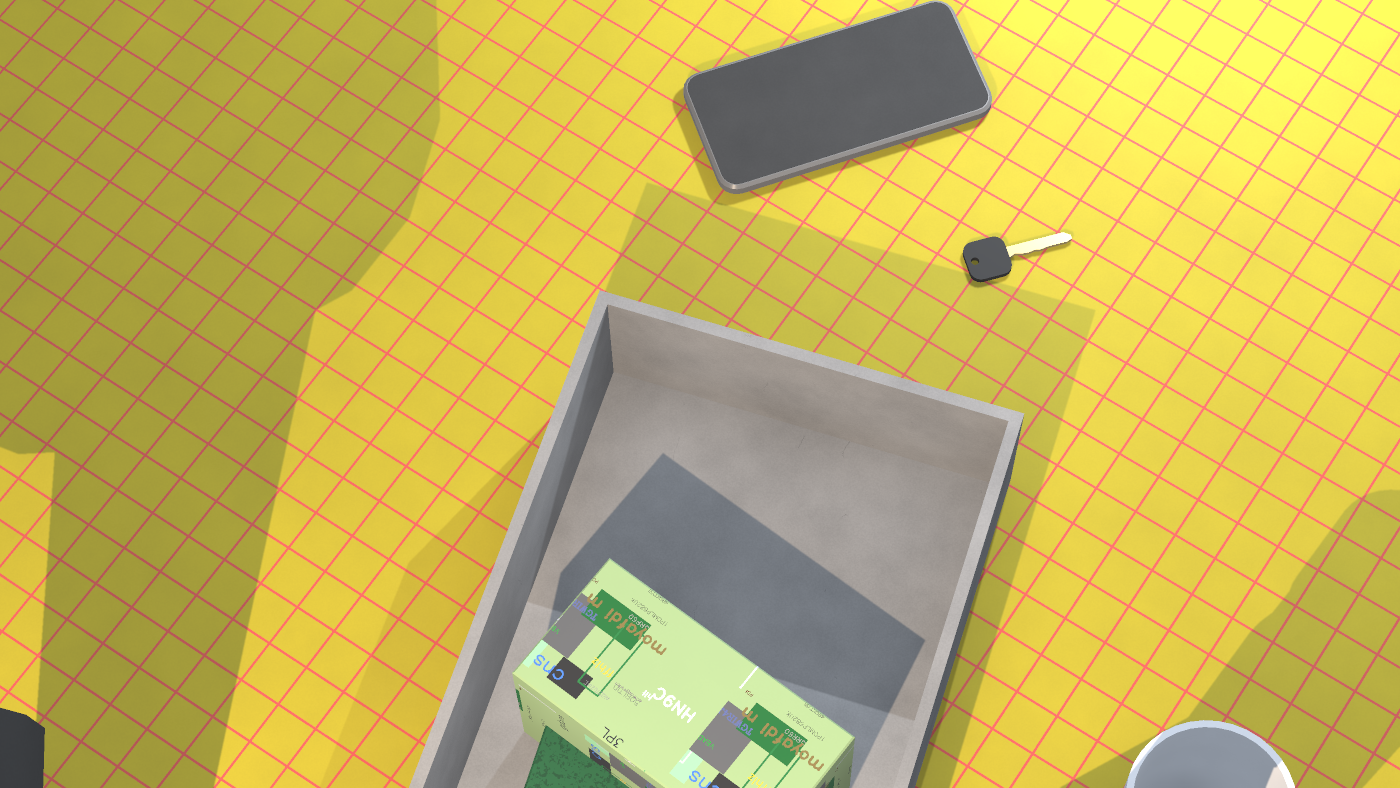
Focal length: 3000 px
The distance separating the point at (488, 723) and the key at (1000, 254) is roughly 0.34 m.
The distance from the camera to the phone at (836, 96) is 1.48 m.
Straight-line distance, the point at (516, 745) to the point at (1037, 242): 0.35 m.
In this image, the depth of the key at (1000, 254) is roughly 1.45 m.
The range from the camera to the point at (1037, 242) is 1.45 m.
The Euclidean distance from the phone at (836, 96) to the point at (737, 691) measures 0.35 m.
The 3D distance between the point at (34, 103) and the point at (1291, 304) comes to 0.63 m.
Seen from the camera, the point at (34, 103) lies at a depth of 1.49 m.
